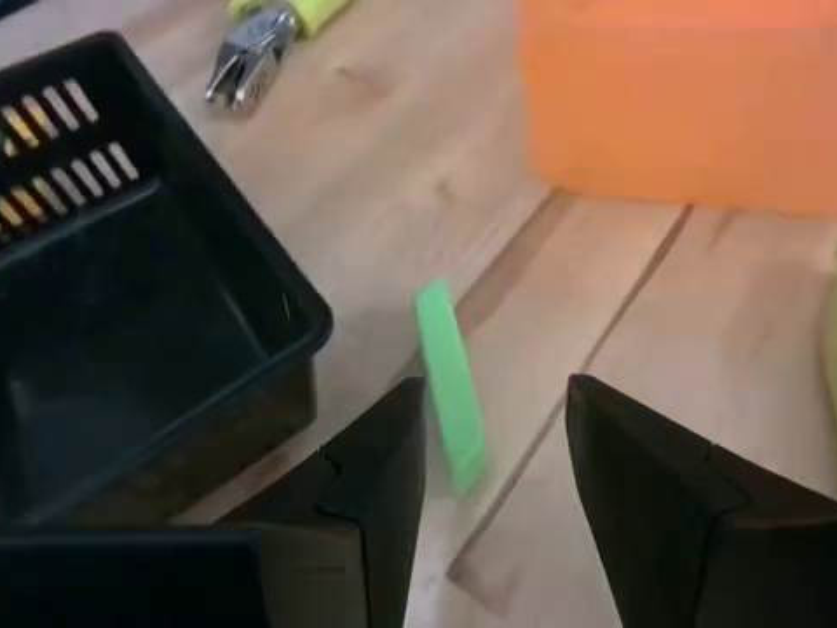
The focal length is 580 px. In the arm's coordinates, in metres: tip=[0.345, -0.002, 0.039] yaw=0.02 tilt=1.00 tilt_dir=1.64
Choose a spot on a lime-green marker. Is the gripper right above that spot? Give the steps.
Lime-green marker: at (452, 405)
Going straight down, the gripper lands at: (511, 497)
Gap right in the image ~ -0.014 m
Gap up in the image ~ 0.015 m
Image right, in the arm's axes = (cos(yaw), sin(yaw)) = (cos(0.02), sin(0.02)) = (1.000, 0.020)
Image up, in the arm's axes = (-sin(yaw), cos(yaw)) = (-0.020, 1.000)
Move = gap right * image right + gap up * image up = -0.014 * (1.000, 0.020) + 0.015 * (-0.020, 1.000) = (-0.014, 0.015) m
New position = tip + move = (0.345, -0.002) + (-0.014, 0.015) = (0.331, 0.013) m
Length of the move = sqrt((-0.014)**2 + 0.015**2) = 0.021 m
Lined up (within 0.02 m)? 0.021 >= 0.02, so no
